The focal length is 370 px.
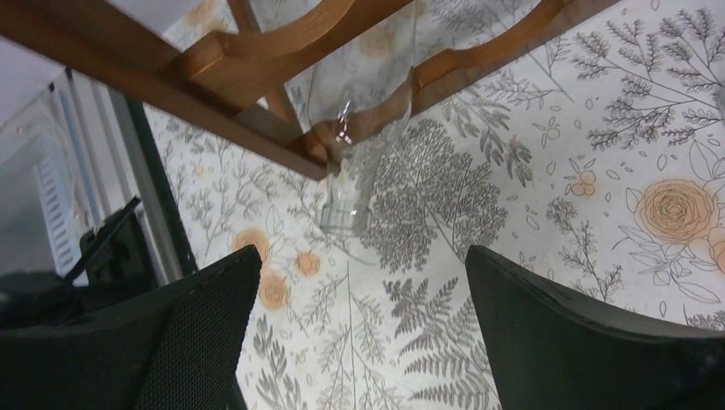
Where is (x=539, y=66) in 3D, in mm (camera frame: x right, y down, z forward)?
(122, -101, 258)

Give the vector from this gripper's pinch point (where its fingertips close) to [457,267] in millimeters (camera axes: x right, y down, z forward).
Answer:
(65, 23, 109)

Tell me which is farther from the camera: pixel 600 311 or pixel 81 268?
pixel 81 268

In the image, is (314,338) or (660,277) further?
(314,338)

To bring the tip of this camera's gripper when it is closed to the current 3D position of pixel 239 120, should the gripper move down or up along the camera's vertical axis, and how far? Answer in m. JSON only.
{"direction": "up", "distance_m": 0.065}

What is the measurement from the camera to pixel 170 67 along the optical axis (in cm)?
15.3

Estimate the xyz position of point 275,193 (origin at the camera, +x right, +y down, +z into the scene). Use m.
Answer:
(-0.076, -0.013, 0.314)

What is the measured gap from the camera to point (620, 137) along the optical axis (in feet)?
0.78

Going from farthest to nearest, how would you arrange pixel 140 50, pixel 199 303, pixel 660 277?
pixel 660 277, pixel 140 50, pixel 199 303

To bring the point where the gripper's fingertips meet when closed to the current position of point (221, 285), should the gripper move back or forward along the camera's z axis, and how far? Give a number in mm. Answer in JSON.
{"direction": "back", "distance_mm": 38}

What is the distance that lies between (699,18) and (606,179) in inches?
4.55

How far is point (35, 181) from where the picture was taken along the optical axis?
41.5 cm

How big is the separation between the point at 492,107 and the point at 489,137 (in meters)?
0.02

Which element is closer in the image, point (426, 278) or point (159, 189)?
point (426, 278)

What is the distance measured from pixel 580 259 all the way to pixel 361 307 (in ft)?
0.50

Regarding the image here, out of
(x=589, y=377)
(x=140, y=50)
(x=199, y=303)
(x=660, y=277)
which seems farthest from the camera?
(x=660, y=277)

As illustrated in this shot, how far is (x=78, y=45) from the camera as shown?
0.12 meters

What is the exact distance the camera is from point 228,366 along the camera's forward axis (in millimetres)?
117

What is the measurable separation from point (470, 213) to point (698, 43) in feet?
0.57

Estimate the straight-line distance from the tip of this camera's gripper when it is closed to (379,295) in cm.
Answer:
13.3

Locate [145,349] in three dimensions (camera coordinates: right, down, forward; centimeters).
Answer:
(-4.4, 2.8, 7.3)

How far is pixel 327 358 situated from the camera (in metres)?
0.28

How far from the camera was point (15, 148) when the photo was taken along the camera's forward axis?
0.43 metres

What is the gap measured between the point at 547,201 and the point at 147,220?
1.145 ft

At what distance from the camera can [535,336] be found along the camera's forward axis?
0.09m

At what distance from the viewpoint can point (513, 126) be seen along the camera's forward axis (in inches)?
10.19

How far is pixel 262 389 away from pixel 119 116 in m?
0.32
